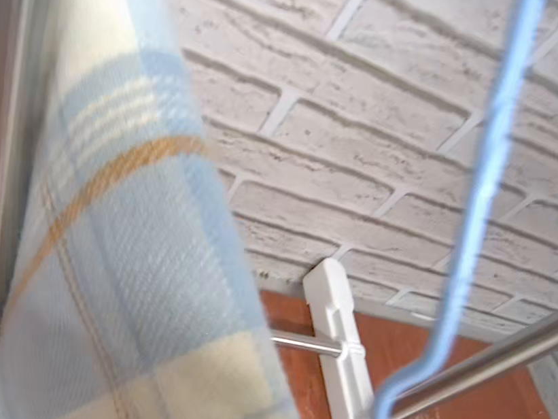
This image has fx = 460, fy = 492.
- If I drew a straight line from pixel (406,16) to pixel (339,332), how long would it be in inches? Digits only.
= 11.5
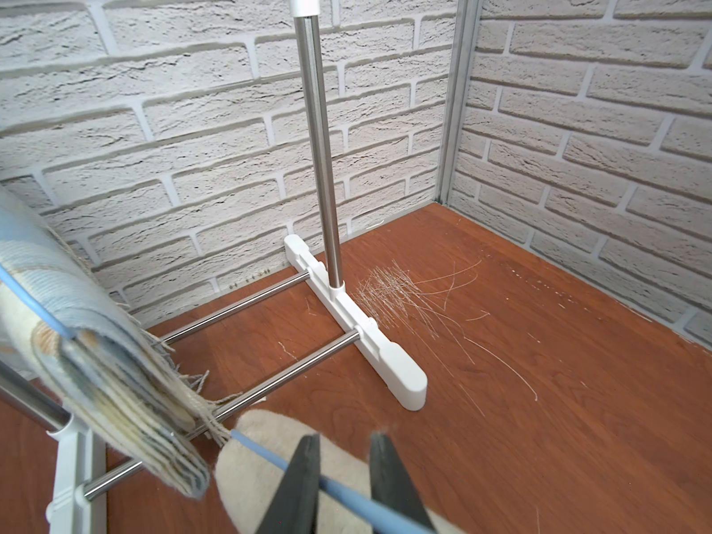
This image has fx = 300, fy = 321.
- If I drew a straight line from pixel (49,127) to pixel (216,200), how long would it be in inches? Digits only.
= 8.1
